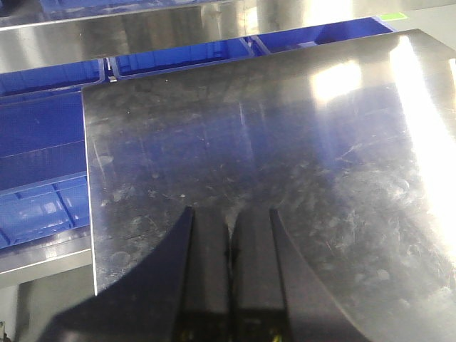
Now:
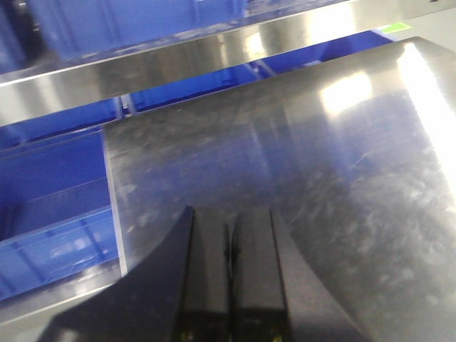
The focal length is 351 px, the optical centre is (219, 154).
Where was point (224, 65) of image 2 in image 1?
[219, 37]
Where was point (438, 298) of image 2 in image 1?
[411, 302]
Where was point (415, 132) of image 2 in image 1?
[405, 130]
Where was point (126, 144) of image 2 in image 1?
[106, 112]
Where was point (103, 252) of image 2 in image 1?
[74, 218]
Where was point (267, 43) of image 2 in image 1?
[266, 18]
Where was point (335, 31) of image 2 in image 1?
[336, 14]
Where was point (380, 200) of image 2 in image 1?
[364, 196]
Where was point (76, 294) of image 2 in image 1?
[45, 258]
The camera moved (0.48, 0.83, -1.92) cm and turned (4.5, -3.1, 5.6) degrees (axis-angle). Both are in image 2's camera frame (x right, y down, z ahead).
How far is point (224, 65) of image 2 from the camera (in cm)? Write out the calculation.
Match in image 1: (219, 37)
Lens distortion: small
Corrected for the turn = (219, 37) rotated by (-4.5, 3.1, -5.6) degrees = (228, 66)
Parallax in x = 228 - 224 = 4 px, too small to triangulate
Depth by eye ≈ 53.9 cm
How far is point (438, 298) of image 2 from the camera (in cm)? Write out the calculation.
Match in image 1: (411, 302)
Lens distortion: small
Corrected for the turn = (411, 302) rotated by (-4.5, 3.1, -5.6) degrees = (460, 319)
Parallax in x = 460 - 438 = 22 px
Pixels from centre = 460 - 219 = 241 px
Depth = (focal length × move right - pixels from centre × move ahead) / parallax = (351 × 0.48 - 241 × (-1.92)) / 22 = (168.48 - (-462.72)) / 22 = 631.2 / 22 = 28.7 cm
